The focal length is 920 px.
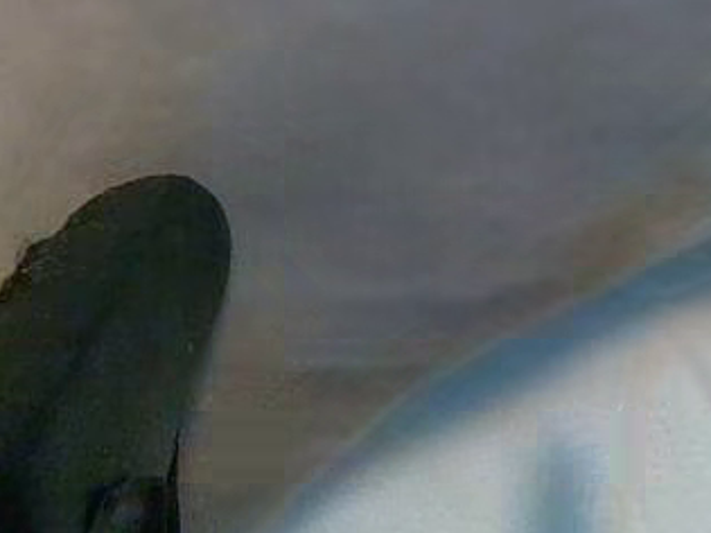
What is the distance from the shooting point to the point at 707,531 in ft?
0.639

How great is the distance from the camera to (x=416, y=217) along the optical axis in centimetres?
13.0

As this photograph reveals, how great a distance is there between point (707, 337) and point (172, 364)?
0.517 ft

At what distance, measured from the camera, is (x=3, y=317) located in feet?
0.244

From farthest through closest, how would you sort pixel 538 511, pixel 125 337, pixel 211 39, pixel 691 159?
pixel 538 511, pixel 691 159, pixel 211 39, pixel 125 337

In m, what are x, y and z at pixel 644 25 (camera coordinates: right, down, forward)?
(0.039, -0.032, 0.120)

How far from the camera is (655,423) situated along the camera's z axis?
0.202 metres

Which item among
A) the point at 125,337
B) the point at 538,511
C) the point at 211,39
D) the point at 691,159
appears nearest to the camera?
the point at 125,337

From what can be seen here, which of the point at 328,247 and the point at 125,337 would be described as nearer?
the point at 125,337

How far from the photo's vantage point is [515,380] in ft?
0.663

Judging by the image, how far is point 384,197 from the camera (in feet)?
0.411

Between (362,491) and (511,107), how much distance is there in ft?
0.316

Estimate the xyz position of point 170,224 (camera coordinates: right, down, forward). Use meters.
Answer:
(-0.018, -0.004, 0.091)

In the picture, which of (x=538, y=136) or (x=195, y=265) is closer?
(x=195, y=265)

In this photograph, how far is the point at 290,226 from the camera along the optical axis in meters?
0.124

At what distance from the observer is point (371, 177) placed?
0.122 meters

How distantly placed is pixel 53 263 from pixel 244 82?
39 mm

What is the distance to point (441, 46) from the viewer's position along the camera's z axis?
114 millimetres

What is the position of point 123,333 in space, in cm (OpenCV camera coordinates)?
(-1.8, 0.5, 7.6)

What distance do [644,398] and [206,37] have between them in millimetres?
136

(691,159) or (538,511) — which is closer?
(691,159)
